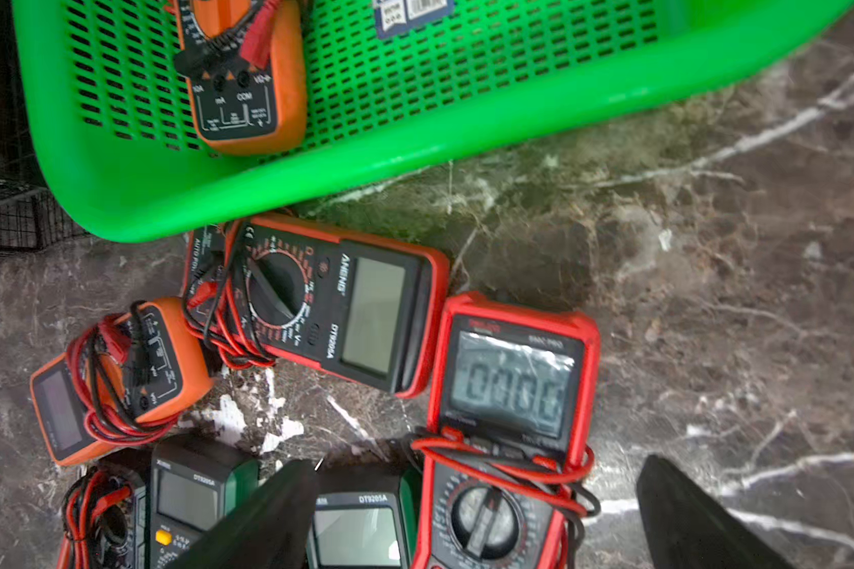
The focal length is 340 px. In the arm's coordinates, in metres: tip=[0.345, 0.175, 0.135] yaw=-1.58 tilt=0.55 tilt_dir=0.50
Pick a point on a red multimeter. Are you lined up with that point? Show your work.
Red multimeter: at (517, 358)
Where the gripper would land: (520, 397)
Gap right in the picture ≈ -0.001 m
Gap up in the picture ≈ 0.018 m
Picture right, in the arm's axes = (cos(yaw), sin(yaw)) = (cos(-1.58), sin(-1.58)) = (-0.009, -1.000)
Picture up, in the arm's axes = (-sin(yaw), cos(yaw)) = (1.000, -0.009)
Move = gap right × picture right + gap up × picture up = -0.001 × (-0.009, -1.000) + 0.018 × (1.000, -0.009) = (0.018, 0.001) m
New position = tip + move = (0.345, 0.175) + (0.018, 0.001) = (0.363, 0.176) m
Distance to move = √(0.018² + 0.001²) = 0.018 m
Lined up (within 0.02 m)? 0.018 < 0.02, so yes
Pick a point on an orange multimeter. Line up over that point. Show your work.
Orange multimeter: at (103, 406)
Where the gripper would land: (520, 397)
Gap right in the picture ≈ -0.305 m
Gap up in the picture ≈ -0.033 m
Picture right, in the arm's axes = (cos(yaw), sin(yaw)) = (cos(-1.58), sin(-1.58)) = (-0.009, -1.000)
Picture up, in the arm's axes = (-sin(yaw), cos(yaw)) = (1.000, -0.009)
Move = gap right × picture right + gap up × picture up = -0.305 × (-0.009, -1.000) + (-0.033) × (1.000, -0.009) = (-0.030, 0.305) m
New position = tip + move = (0.345, 0.175) + (-0.030, 0.305) = (0.315, 0.480) m
Distance to move = √((-0.030)² + 0.305²) = 0.306 m
Lined up before moving (within 0.02 m)? 0.306 ≥ 0.02, so no
